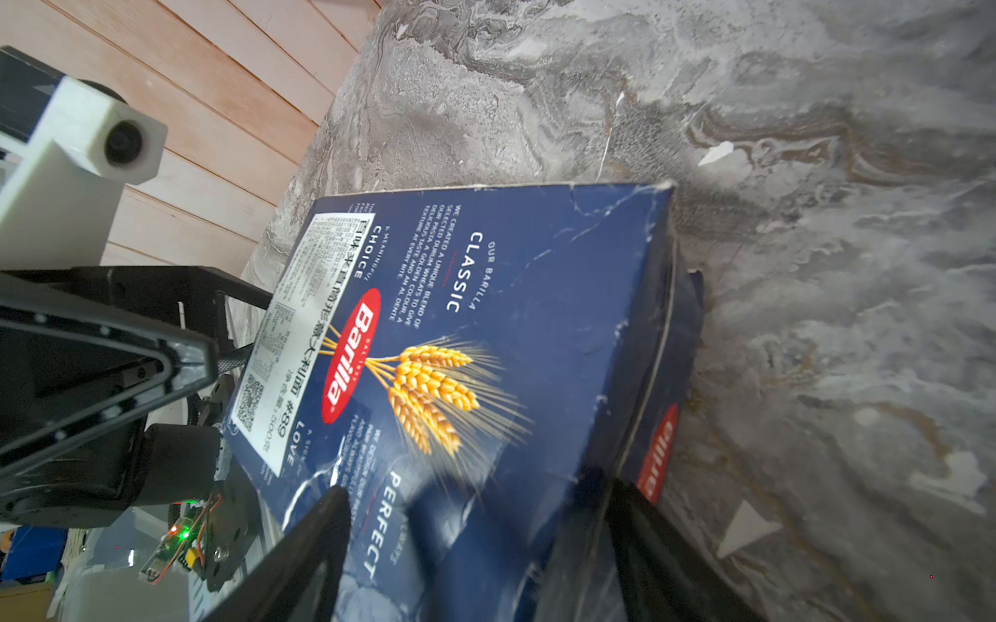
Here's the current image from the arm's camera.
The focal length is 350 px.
| fingertip distance (the slim Barilla box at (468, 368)) (meters) | 0.035 |
